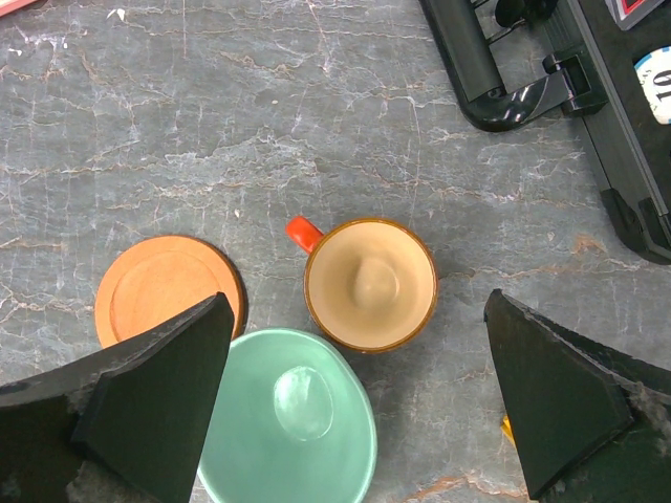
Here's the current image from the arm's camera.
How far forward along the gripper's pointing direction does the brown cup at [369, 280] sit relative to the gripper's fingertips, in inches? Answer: 1.8 in.
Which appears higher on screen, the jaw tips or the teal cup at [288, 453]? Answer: The jaw tips.
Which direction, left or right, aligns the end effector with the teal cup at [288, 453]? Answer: Left.
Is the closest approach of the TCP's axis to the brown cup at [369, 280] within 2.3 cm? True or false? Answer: False.
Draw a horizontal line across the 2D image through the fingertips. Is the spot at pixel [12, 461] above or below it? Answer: Below.
